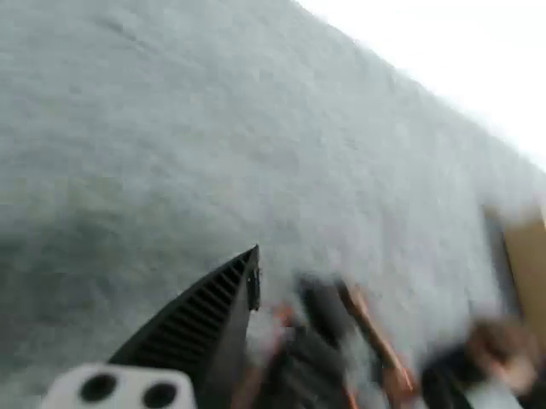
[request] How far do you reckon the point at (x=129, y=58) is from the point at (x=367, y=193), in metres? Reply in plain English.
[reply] From the point at (x=129, y=58) to the point at (x=367, y=193) it is 0.188 m.
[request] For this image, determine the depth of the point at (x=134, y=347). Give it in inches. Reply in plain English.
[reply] Along the camera's viewing axis, the point at (x=134, y=347) is 3.4 in out.
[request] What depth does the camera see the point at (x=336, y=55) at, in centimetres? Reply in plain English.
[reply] Measured from the camera, the point at (x=336, y=55) is 37.2 cm away.
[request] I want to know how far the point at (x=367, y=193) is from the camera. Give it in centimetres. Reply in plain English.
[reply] The point at (x=367, y=193) appears at a camera distance of 28.8 cm.
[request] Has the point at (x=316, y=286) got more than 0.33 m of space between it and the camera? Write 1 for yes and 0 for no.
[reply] 0
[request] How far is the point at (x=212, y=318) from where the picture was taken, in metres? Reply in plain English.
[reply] The camera sees the point at (x=212, y=318) at a depth of 0.102 m.
